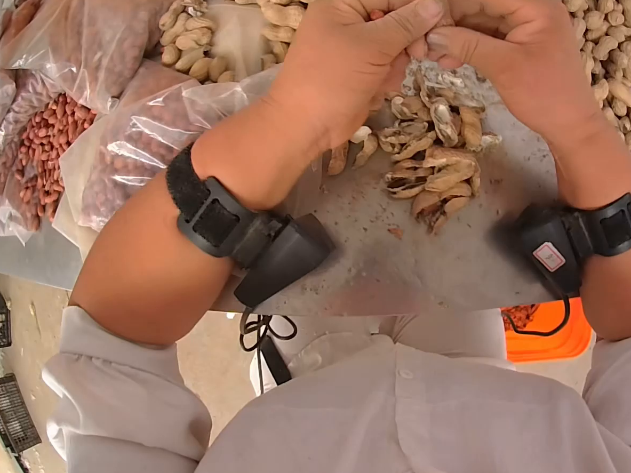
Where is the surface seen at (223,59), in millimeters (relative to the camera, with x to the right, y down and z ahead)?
(-87, -147, 244)

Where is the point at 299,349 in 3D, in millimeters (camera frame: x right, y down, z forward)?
(-30, 169, 475)

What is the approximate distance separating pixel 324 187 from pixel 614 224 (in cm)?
20.4

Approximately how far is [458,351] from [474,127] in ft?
1.165

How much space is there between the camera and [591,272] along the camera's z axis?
6.70 inches

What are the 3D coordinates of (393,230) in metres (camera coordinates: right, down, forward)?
(0.056, -0.004, 0.230)

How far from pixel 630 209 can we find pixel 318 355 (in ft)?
1.404

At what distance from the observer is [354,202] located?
0.774ft

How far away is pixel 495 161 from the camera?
0.726 ft

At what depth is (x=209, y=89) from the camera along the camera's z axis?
0.212 metres

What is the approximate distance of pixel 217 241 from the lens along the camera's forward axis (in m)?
0.176

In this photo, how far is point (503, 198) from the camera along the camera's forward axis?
219mm

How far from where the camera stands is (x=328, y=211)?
24.0 centimetres

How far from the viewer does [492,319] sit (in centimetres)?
45.9

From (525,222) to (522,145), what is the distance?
83 millimetres

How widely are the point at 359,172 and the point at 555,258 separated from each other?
15.6cm

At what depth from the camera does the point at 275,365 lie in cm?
48.1
